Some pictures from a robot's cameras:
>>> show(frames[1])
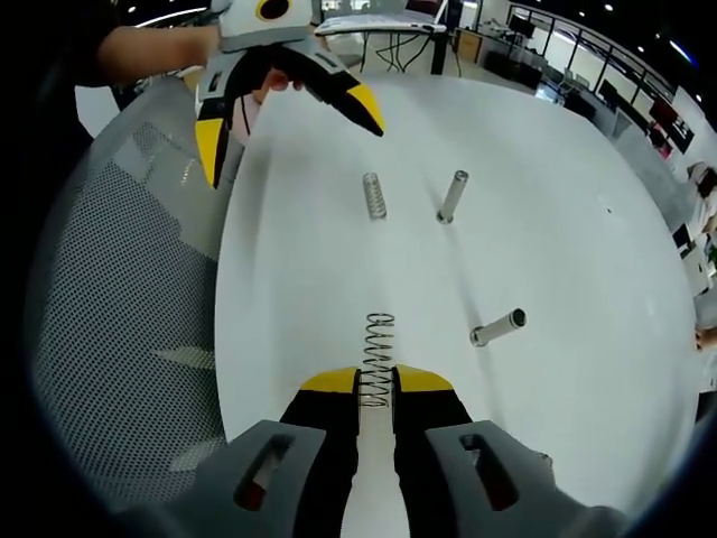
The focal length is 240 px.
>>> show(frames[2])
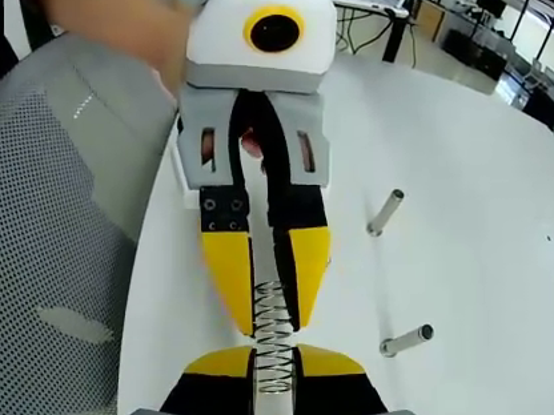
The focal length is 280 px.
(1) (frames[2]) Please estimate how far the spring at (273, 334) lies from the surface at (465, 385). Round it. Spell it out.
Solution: twenty-one centimetres
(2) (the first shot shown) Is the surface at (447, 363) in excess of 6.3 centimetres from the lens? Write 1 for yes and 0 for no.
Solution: 1
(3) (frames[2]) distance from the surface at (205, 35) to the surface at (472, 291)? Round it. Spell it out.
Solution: thirty-one centimetres
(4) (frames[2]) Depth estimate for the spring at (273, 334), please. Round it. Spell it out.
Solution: twelve centimetres
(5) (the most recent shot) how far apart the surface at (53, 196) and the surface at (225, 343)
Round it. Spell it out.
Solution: eighteen centimetres
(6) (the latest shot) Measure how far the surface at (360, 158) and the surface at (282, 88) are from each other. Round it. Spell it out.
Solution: twenty-one centimetres
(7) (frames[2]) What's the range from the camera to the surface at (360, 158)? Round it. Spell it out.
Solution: thirty-three centimetres
